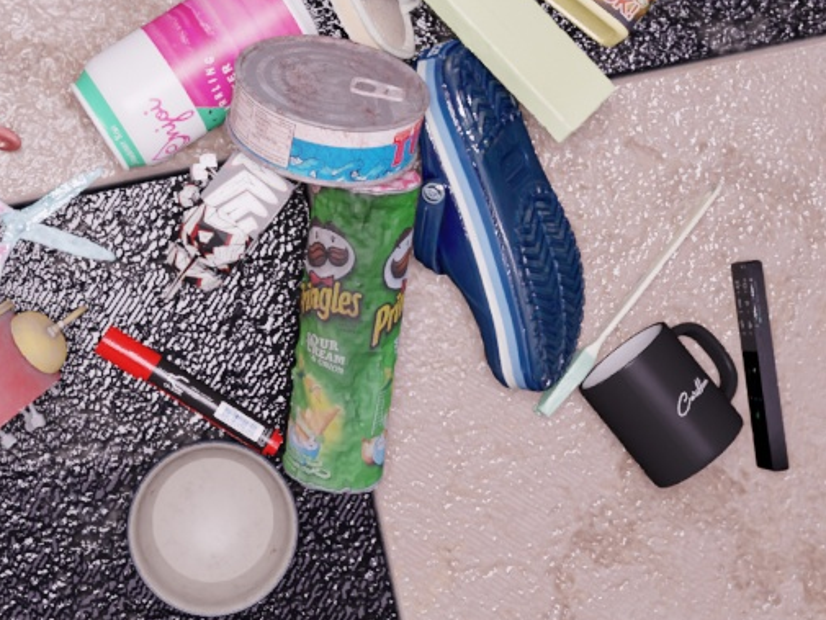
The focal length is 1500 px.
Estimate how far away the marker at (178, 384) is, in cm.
106.1
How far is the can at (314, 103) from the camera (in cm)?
99.0
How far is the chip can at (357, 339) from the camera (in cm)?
101.5
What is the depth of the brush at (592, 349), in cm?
109.2
